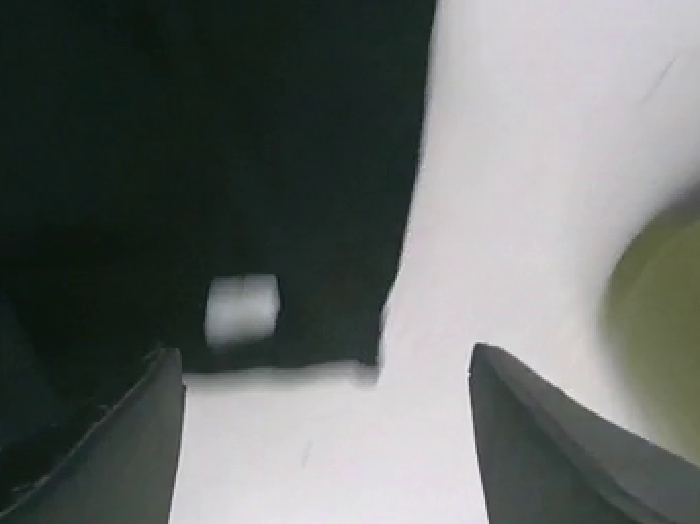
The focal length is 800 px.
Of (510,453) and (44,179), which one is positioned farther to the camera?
(44,179)

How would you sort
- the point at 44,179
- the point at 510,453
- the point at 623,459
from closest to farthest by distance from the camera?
the point at 623,459 → the point at 510,453 → the point at 44,179

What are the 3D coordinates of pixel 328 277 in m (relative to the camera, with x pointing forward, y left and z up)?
(0.352, 0.010, -0.007)

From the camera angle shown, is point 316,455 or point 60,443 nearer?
point 60,443

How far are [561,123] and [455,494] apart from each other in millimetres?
210

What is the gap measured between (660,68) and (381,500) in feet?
0.828

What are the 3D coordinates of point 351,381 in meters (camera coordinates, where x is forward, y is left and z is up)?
(0.382, 0.000, -0.057)

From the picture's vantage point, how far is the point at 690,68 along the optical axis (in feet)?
1.147

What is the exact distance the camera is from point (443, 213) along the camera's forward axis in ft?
1.156

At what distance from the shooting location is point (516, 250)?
1.219 ft

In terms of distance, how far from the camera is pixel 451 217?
13.96 inches

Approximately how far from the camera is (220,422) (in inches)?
14.71

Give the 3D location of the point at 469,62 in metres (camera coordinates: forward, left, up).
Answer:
(0.323, -0.048, 0.080)

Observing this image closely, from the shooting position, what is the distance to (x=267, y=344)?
1.183ft

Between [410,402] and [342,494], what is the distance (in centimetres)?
6.4

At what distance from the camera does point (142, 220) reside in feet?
1.039

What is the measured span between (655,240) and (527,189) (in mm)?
68

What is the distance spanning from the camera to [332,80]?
1.020ft

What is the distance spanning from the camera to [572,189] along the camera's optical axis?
0.364 m

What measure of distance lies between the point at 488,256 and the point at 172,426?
0.254 m

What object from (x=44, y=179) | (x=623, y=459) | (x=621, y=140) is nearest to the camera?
(x=623, y=459)

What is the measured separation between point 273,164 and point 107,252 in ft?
0.248
